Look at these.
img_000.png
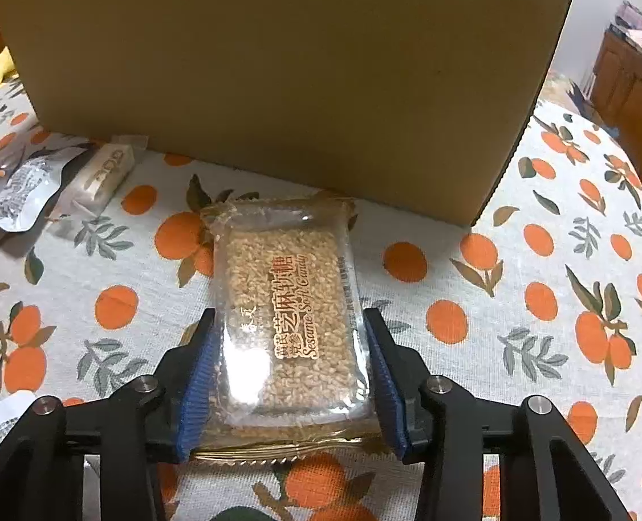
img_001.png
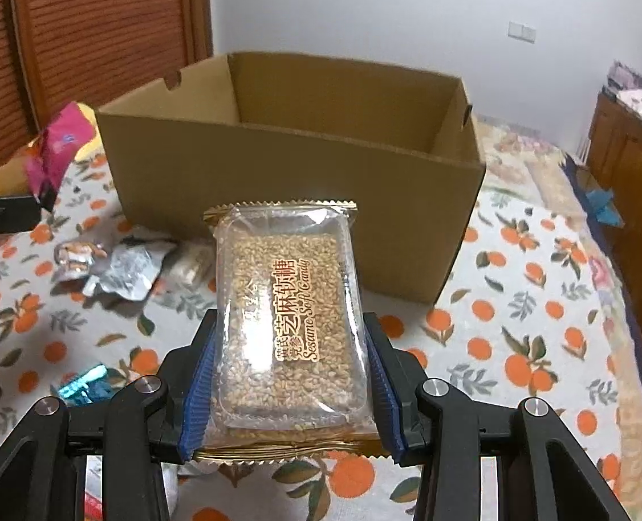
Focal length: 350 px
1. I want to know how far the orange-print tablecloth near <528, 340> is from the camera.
Roughly 9.4 inches.
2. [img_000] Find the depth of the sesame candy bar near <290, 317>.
Looks like 4.3 inches.
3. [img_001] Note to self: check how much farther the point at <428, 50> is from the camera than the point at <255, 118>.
Something like 49.2 inches.
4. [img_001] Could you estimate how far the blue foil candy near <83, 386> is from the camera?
The depth is 6.6 inches.
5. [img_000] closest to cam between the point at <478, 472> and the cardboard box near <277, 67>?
Should be the point at <478, 472>.
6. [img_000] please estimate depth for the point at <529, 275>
Somewhere near 5.9 inches.
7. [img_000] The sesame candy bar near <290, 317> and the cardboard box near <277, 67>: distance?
I get 3.6 inches.
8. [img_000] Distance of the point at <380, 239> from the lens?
The camera is 6.2 inches from the point at <380, 239>.
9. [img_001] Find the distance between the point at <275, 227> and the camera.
It's about 5.1 inches away.
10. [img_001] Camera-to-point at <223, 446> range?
About 3.7 inches.
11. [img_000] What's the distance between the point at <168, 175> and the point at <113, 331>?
~3.6 inches
